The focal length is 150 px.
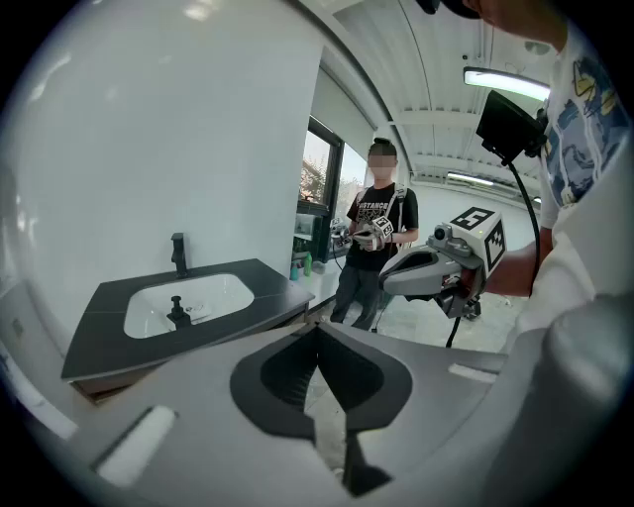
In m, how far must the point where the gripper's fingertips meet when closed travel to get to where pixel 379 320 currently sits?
1.802

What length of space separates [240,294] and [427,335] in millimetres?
1953

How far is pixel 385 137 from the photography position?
1721 mm

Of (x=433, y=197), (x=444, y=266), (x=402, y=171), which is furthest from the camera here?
(x=433, y=197)

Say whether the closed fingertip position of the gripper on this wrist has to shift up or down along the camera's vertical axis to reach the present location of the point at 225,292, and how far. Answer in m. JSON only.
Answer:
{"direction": "down", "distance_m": 0.110}

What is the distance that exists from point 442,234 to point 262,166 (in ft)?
2.699

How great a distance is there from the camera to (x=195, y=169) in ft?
1.624

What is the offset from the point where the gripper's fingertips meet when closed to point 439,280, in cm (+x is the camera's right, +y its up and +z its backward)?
(13.8, 1.8, -4.0)

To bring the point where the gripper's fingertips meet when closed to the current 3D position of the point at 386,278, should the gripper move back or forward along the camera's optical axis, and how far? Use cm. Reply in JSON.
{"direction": "forward", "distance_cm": 6.2}

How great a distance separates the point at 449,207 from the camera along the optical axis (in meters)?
2.683

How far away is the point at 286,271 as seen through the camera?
1058 mm

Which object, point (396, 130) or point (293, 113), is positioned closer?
point (293, 113)

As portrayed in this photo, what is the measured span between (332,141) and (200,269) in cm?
145.1

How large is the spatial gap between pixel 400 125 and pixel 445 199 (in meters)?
2.077

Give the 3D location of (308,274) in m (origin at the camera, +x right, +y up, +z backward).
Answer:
(-0.094, -0.219, -1.409)

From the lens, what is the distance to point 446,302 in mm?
167

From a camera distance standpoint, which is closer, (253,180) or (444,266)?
(444,266)

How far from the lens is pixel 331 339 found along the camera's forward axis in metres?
0.083

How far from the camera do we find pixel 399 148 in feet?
6.765

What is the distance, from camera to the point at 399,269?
0.642 ft

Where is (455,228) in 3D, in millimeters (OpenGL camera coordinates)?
(197, 34, -170)

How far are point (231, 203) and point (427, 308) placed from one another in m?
2.547

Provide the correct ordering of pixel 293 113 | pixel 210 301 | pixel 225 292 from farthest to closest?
pixel 293 113 > pixel 225 292 > pixel 210 301

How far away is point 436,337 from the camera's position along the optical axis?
4.406 ft

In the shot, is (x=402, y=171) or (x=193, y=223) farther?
(x=402, y=171)

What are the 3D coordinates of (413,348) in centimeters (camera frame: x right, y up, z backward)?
(5.0, -5.1, -6.3)

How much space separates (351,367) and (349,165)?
5.892 ft
